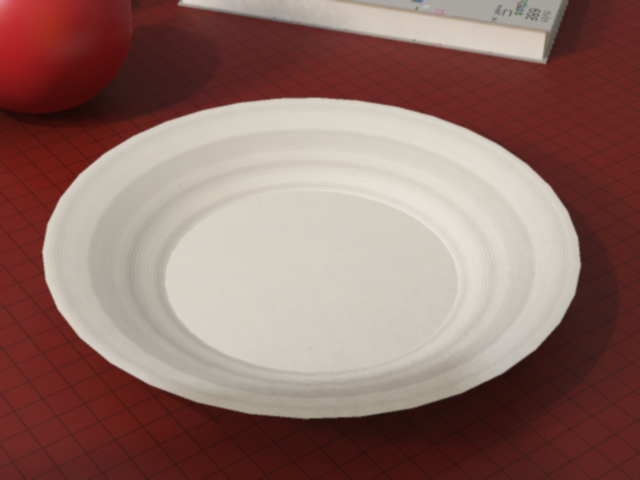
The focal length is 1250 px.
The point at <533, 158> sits 47.9 centimeters from the camera.
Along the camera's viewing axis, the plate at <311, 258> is 41.9 centimeters out.
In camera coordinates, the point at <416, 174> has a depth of 44.9 centimeters.
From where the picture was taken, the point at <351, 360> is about 37.9 centimeters away.
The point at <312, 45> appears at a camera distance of 55.1 centimeters.
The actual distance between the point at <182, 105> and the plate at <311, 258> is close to 11.9 centimeters.
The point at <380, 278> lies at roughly 41.1 centimeters from the camera.
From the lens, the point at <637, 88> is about 52.5 centimeters away.
